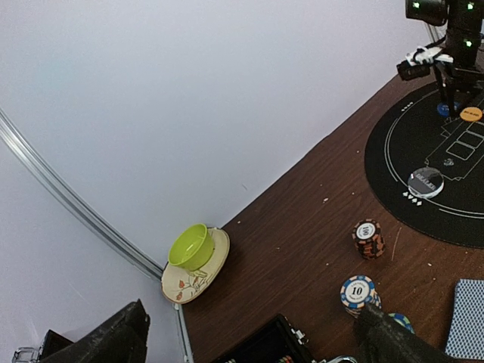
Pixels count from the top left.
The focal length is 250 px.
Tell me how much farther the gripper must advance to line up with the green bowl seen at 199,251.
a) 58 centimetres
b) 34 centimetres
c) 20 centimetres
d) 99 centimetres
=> b
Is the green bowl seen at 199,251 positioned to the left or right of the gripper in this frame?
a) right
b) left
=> b
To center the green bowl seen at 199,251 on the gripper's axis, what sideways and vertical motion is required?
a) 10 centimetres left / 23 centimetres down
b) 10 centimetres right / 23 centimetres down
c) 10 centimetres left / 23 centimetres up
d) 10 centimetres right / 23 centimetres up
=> a
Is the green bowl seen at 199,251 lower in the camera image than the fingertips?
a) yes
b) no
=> b
